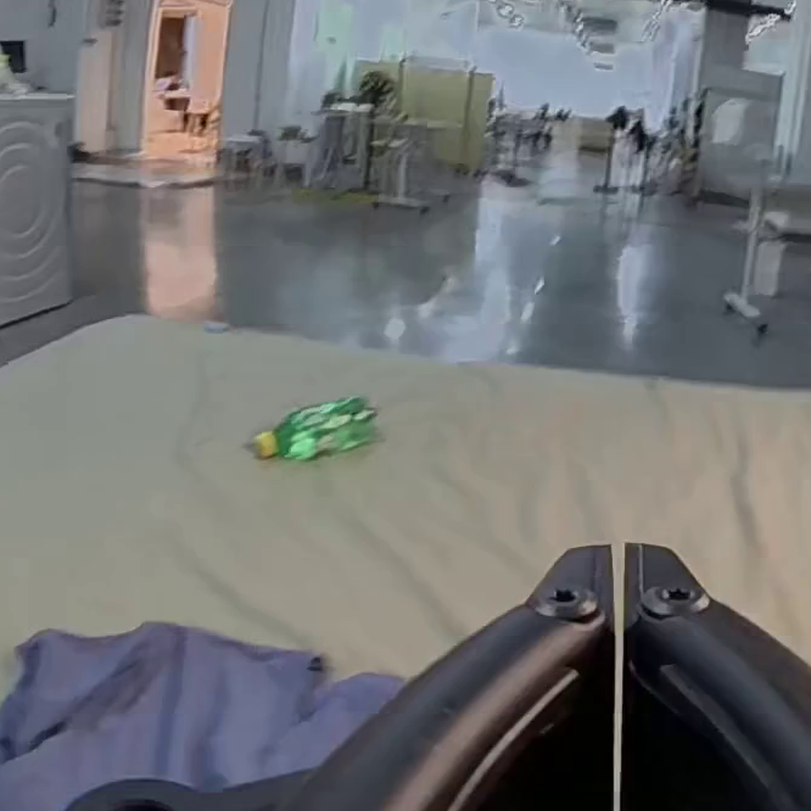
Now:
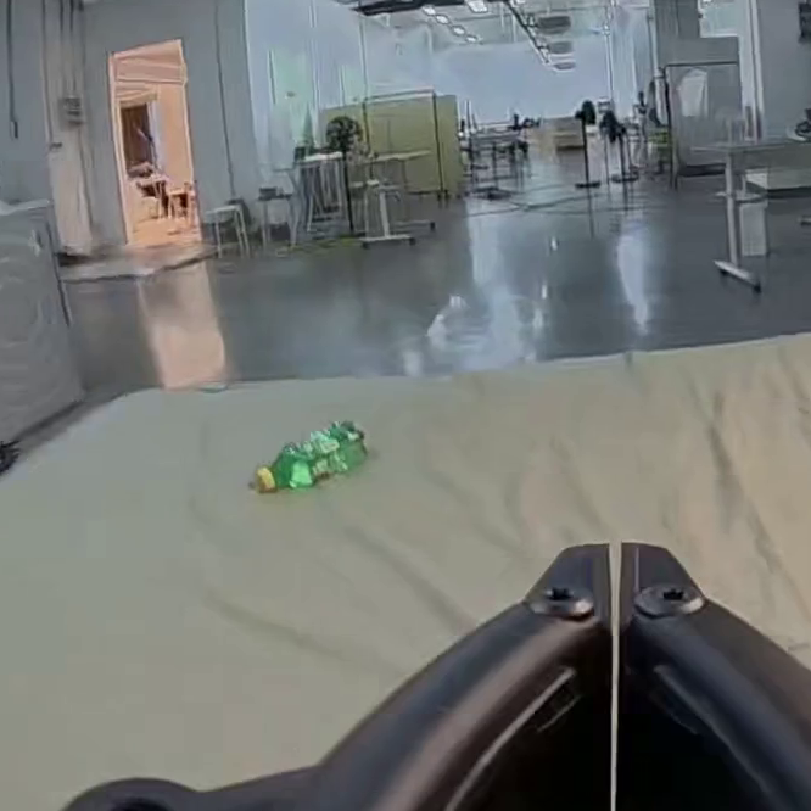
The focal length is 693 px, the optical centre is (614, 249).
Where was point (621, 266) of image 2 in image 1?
[620, 276]
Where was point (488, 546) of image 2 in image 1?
[498, 560]
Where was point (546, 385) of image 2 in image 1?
[566, 397]
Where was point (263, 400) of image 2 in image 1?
[269, 353]
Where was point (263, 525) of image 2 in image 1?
[255, 492]
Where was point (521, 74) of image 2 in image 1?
[559, 67]
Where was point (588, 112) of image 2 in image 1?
[620, 118]
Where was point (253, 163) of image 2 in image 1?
[281, 99]
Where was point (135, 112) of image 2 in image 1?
[174, 24]
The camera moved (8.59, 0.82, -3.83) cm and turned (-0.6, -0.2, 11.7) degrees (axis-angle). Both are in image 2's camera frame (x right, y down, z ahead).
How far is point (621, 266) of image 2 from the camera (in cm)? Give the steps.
Match in image 1: (620, 276)
Lens distortion: small
With the camera's turn undone = (620, 276) rotated by (0.6, 0.2, -11.7) degrees = (627, 267)
Parallax in x = 627 - 621 = 6 px, too small to triangulate
Depth: about 428.1 cm
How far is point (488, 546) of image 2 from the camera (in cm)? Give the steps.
Match in image 1: (498, 560)
Lens distortion: too large to triangulate
Depth: about 67.8 cm
